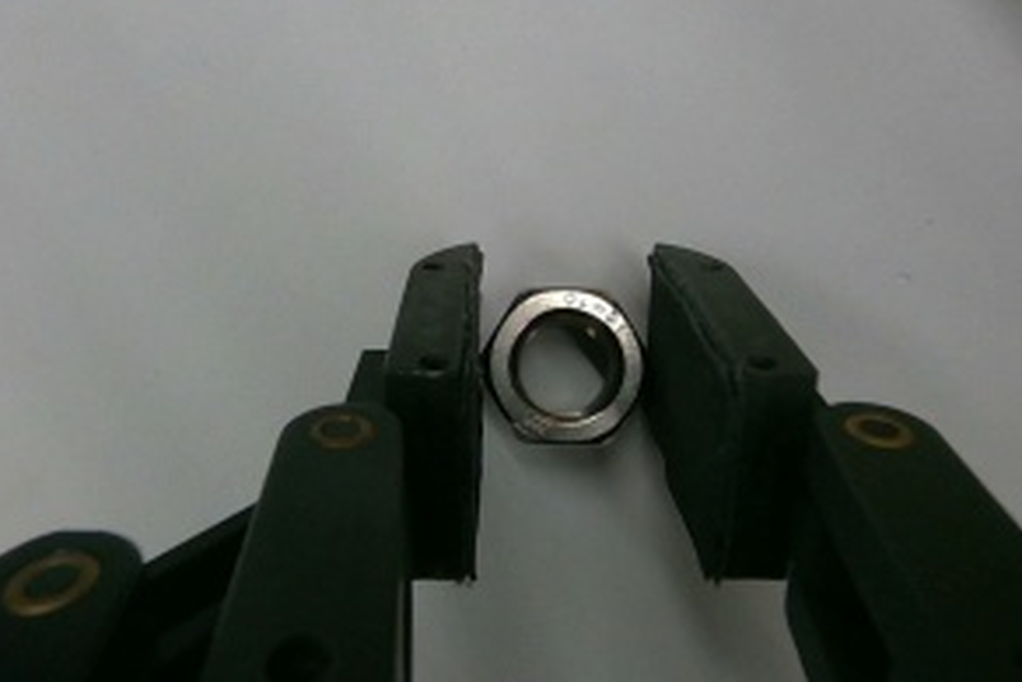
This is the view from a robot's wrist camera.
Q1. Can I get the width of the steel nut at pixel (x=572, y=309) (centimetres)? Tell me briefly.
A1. The physical width of the steel nut at pixel (x=572, y=309) comes out to 1.7 centimetres.

